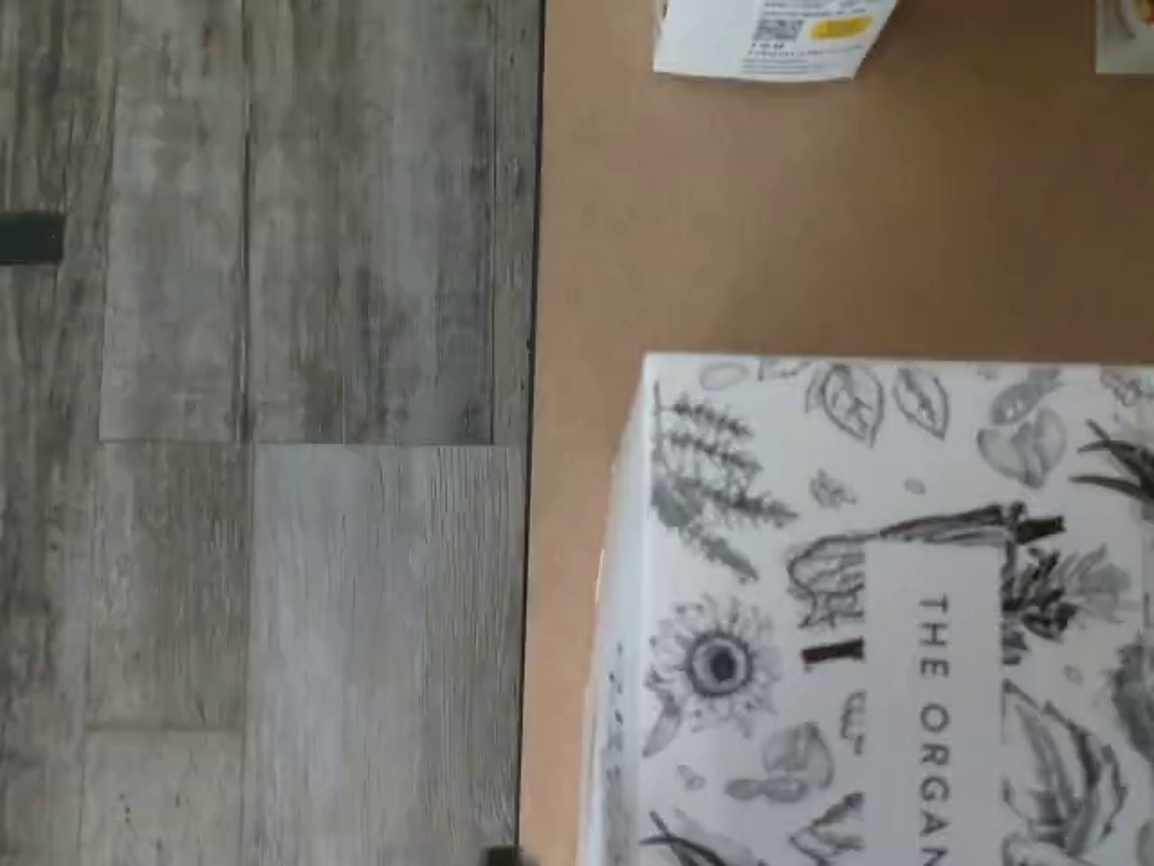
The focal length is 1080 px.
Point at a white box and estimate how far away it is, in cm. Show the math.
Position in the image: (754, 40)
Opposite edges: (657, 41), (875, 41)
Size in pixels = 875 − 657 = 218 px
True size ≈ 5.8 cm
Depth = focal length × true size / size in pixels = 1080 × 5.8 / 218 = 28.7 cm
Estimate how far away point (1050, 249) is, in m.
0.313
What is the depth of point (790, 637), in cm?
11.9
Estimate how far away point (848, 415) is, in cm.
12.3
